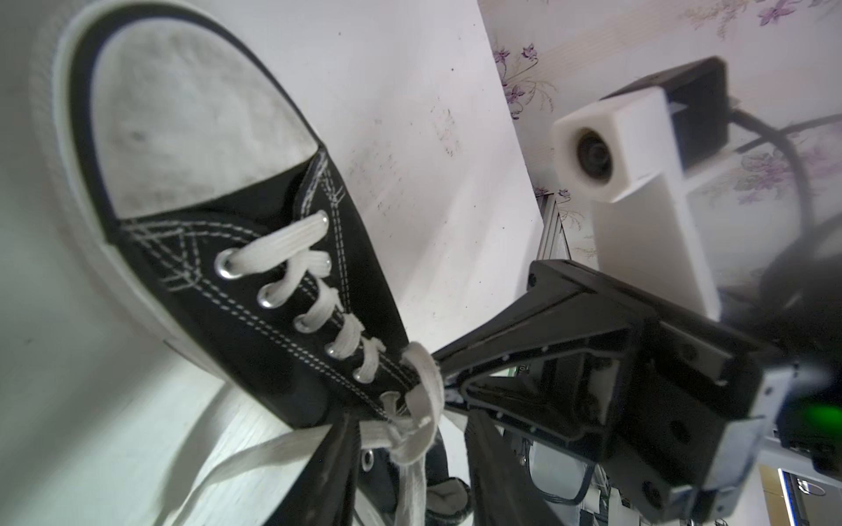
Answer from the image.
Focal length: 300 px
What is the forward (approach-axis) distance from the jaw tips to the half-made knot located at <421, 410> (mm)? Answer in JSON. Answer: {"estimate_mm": 21}
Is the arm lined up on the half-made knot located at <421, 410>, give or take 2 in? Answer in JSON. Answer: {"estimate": true}
